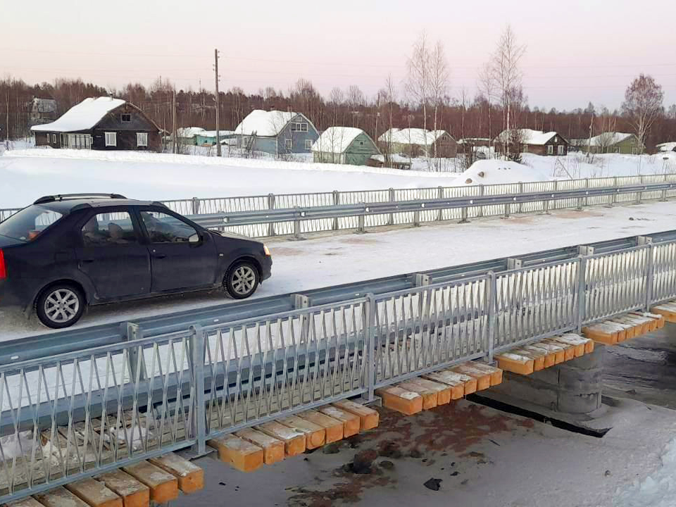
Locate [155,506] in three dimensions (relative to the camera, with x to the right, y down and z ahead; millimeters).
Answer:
(-1485, 2065, 5699)

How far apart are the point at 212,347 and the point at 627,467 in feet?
22.5

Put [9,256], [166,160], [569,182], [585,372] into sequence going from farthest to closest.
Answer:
[166,160]
[569,182]
[585,372]
[9,256]

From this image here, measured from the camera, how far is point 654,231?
21680mm

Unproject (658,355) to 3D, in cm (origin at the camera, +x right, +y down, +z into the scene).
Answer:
(854, 274, 1925)

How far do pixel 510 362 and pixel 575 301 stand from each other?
178 centimetres

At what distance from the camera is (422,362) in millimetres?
7892

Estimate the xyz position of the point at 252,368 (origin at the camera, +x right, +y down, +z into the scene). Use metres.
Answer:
(-0.77, 1.04, 6.33)

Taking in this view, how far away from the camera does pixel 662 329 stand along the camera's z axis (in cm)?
2171

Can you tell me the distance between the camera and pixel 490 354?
8.57m

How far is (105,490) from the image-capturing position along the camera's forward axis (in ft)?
16.8

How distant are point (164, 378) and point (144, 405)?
0.45 meters

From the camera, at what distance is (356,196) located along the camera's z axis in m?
27.5

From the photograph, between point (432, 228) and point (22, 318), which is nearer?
point (22, 318)

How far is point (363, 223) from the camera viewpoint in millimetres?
20191

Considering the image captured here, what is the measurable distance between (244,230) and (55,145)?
65.0 m

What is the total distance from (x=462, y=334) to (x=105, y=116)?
2794 inches

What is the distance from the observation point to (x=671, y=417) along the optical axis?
1370 centimetres

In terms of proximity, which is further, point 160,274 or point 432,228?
point 432,228

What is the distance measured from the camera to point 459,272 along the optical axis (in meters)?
10.6

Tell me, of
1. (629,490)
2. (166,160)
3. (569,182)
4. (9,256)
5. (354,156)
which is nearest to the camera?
(9,256)

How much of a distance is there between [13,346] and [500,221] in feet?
63.3

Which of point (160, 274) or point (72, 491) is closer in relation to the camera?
point (72, 491)
